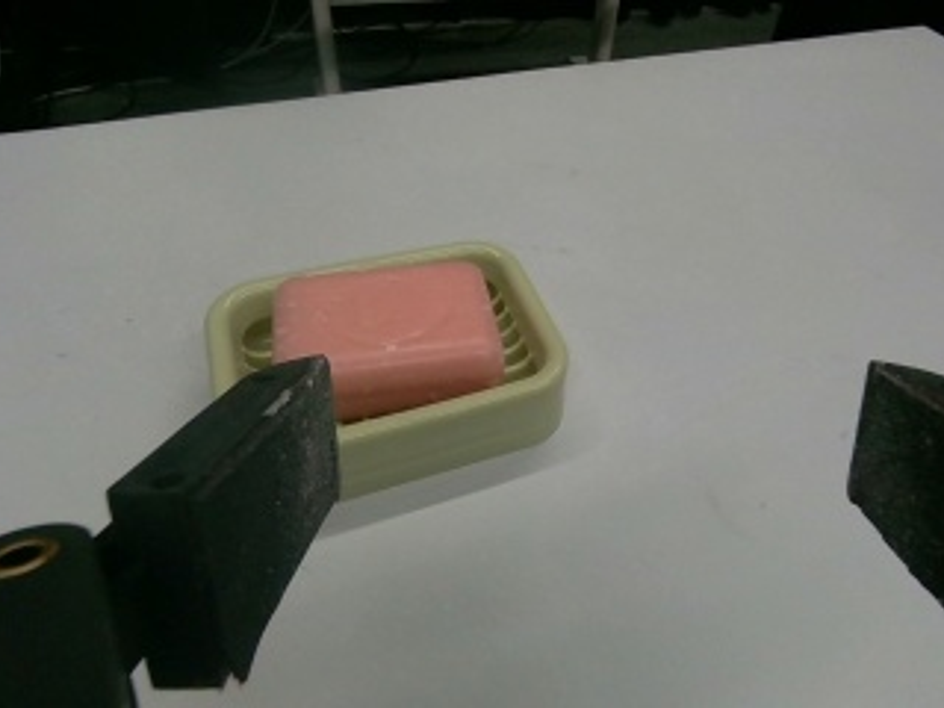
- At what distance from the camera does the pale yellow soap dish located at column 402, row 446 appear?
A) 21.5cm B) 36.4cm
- A) 21.5cm
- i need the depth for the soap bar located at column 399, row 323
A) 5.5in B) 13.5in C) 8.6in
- C) 8.6in
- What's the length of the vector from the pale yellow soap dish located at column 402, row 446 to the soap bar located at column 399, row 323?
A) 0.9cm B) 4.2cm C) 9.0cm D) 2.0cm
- B) 4.2cm
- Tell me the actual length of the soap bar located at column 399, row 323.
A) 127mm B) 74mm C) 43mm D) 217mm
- B) 74mm
